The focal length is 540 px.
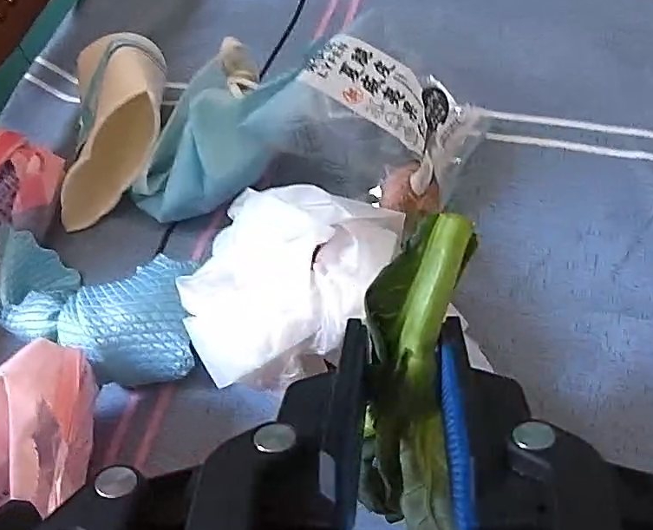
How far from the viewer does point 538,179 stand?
20.9cm

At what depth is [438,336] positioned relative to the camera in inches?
4.37

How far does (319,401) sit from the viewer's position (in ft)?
0.32

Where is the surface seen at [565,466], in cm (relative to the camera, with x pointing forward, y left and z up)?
(7.0, -3.4, -3.1)

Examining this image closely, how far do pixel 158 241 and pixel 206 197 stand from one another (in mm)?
39

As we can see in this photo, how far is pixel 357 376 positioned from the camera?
0.10 meters

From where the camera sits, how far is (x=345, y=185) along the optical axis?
227mm

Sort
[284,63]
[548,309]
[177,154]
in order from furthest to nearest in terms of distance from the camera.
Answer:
[284,63]
[177,154]
[548,309]

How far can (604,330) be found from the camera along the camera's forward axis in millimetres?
173

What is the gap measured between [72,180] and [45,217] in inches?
1.07

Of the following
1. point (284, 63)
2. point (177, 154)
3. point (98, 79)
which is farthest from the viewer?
point (284, 63)

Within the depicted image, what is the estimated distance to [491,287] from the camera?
0.632 feet

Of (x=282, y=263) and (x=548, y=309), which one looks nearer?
(x=282, y=263)

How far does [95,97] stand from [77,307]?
0.355 ft

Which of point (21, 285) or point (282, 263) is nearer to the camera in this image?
point (282, 263)

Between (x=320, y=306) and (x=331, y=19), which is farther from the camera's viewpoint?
(x=331, y=19)

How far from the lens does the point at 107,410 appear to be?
0.669 ft

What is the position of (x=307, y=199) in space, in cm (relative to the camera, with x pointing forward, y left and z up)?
(16.2, 0.6, 2.0)

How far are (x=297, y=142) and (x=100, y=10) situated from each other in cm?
21.9

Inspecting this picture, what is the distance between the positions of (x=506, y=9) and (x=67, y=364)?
268mm

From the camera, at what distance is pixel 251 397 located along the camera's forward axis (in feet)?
0.64

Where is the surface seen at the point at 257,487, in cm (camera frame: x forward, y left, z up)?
(7.4, 1.1, -3.3)

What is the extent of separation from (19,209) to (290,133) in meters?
0.14
